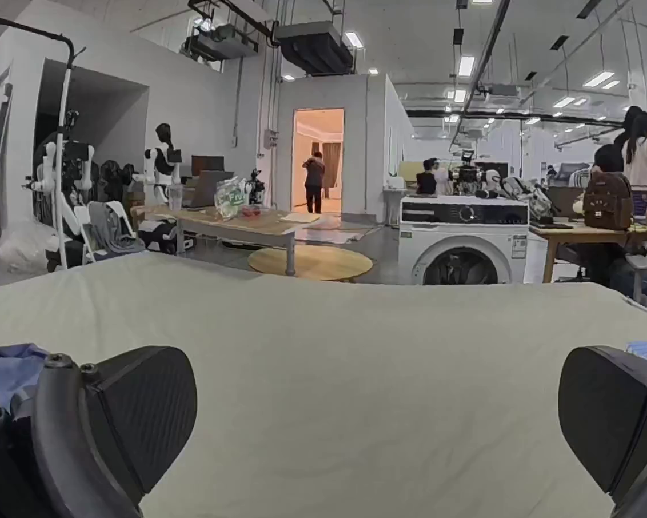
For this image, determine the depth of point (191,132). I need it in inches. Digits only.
201.7
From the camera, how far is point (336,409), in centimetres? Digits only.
50.0
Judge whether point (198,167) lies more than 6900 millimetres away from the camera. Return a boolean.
false
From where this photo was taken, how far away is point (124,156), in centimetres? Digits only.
447.8
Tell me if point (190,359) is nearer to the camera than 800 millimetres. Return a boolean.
true
